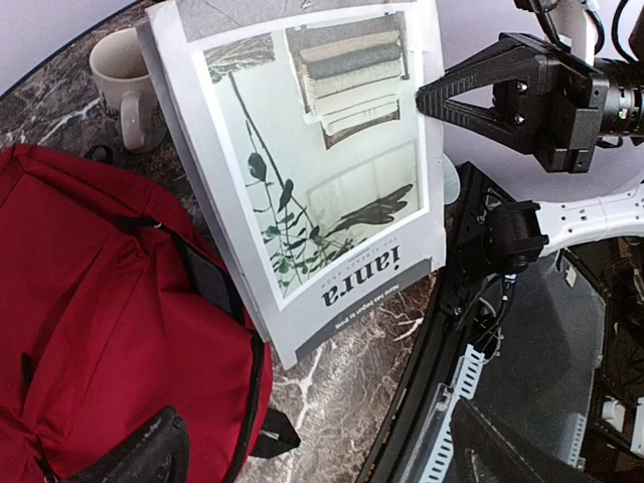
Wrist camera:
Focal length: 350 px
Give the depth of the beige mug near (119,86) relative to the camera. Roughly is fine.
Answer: I'd say 27 centimetres.
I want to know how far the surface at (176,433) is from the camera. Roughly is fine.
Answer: Around 8 centimetres.
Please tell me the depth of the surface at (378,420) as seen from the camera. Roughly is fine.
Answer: Approximately 38 centimetres.
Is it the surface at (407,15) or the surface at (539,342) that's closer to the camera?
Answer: The surface at (407,15) is closer.
